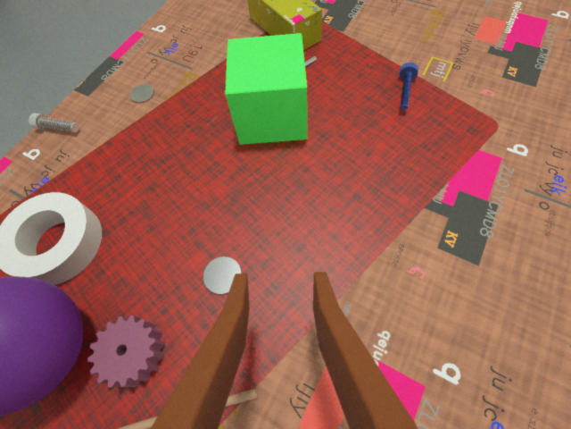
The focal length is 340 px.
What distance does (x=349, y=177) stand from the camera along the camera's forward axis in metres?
0.246

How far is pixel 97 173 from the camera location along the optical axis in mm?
262

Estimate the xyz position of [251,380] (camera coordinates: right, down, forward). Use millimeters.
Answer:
(-19, 92, 192)

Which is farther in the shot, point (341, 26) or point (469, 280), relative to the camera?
point (341, 26)

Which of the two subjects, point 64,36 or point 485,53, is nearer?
point 485,53

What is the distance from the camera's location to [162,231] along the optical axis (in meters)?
0.236

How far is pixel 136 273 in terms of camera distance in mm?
224

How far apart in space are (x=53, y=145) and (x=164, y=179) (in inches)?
4.10

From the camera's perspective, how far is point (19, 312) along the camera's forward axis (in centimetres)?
15.8

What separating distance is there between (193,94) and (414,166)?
18.9 cm

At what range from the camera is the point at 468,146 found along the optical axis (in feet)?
0.827

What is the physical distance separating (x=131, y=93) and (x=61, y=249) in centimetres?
15.0

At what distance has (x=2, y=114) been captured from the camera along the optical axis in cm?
153.7

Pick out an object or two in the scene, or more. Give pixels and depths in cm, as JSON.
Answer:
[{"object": "bolt", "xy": [408, 76], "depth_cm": 27.3}, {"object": "coin", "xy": [220, 274], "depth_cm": 21.8}, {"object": "gear", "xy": [136, 356], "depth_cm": 18.6}, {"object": "ball", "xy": [35, 340], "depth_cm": 15.8}, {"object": "block", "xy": [267, 88], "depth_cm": 21.8}]

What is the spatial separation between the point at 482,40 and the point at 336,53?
4.98 inches

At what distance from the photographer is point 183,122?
0.916ft

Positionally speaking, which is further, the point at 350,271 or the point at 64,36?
the point at 64,36

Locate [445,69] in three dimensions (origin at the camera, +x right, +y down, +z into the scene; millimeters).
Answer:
(134, -121, 288)
